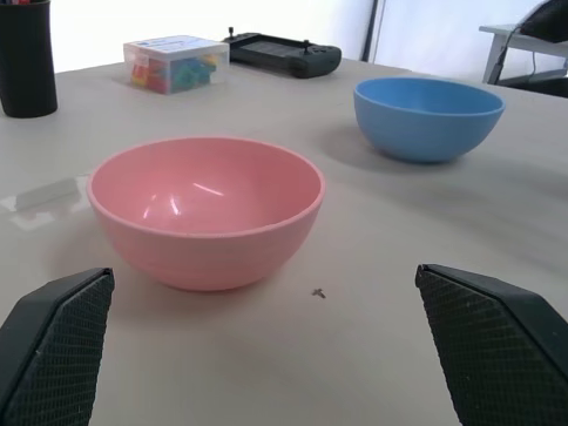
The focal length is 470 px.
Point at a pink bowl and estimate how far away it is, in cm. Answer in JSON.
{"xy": [204, 213], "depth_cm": 32.6}
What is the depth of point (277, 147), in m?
0.31
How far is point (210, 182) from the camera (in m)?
0.34
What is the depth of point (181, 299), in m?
0.26
